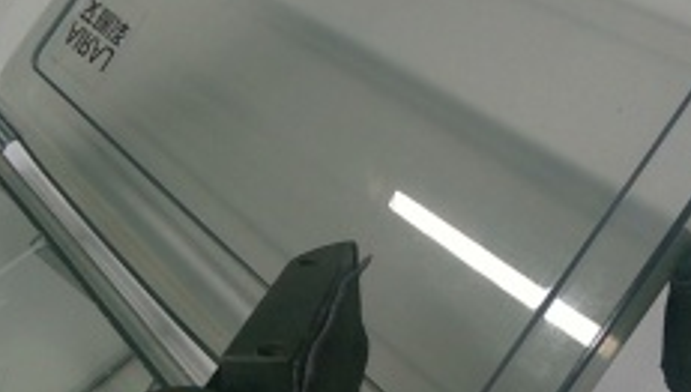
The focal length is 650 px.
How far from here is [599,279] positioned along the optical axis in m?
0.141

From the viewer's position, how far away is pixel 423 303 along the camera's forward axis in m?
0.151

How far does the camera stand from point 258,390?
69mm

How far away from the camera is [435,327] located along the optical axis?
0.144 meters

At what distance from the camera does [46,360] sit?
0.501ft

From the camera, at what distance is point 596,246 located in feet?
0.489

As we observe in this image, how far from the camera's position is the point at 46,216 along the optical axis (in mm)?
144
